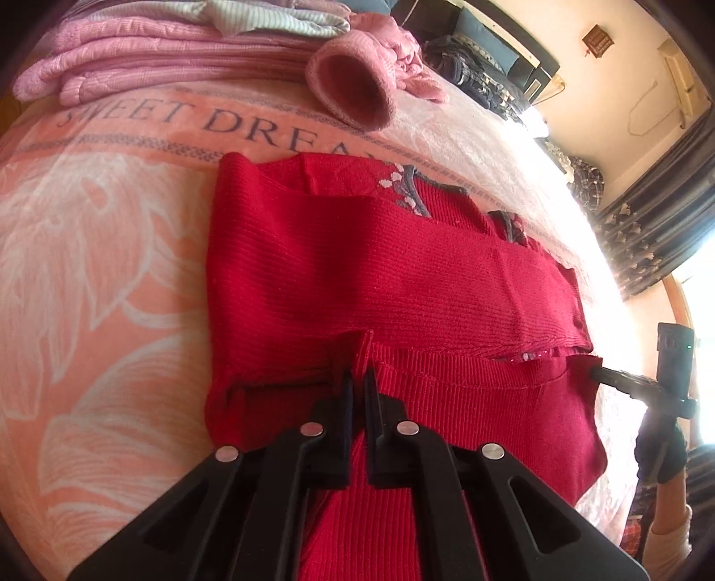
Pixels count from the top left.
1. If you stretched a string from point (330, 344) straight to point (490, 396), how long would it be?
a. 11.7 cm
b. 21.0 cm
a
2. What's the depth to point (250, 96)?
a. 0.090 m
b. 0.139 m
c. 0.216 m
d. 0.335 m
c
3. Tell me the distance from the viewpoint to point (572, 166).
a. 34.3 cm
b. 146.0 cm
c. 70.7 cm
b
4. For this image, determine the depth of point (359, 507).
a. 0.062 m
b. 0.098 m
b
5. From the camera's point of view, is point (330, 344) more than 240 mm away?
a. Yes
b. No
b
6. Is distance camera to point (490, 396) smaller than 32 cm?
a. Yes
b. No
a
